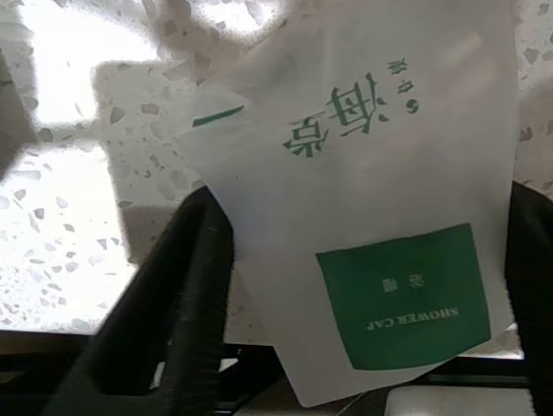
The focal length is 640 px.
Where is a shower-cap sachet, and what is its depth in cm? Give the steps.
Location: (374, 207)
Endpoints: (327, 4), (464, 353)
Size in pixels = √((464 - 327)² + (353 - 4)²) = 375 px
Physical size ≈ 7.5 cm
Depth = focal length · physical size / size in pixels = 640 · 7.5 / 375 = 12.8 cm
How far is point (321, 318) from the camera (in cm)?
13.7
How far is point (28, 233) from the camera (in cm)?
14.8
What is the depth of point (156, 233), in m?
0.15
